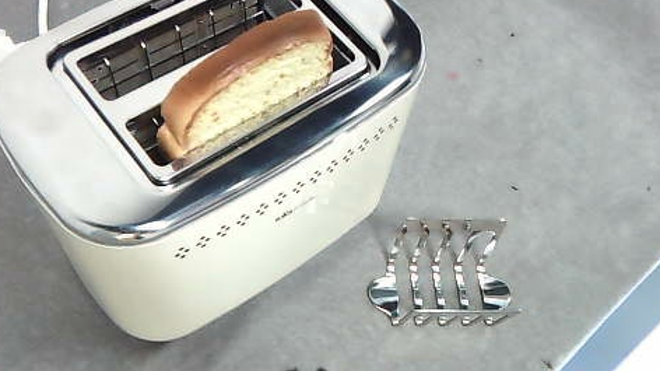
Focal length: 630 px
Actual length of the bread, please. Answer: 10.4 cm
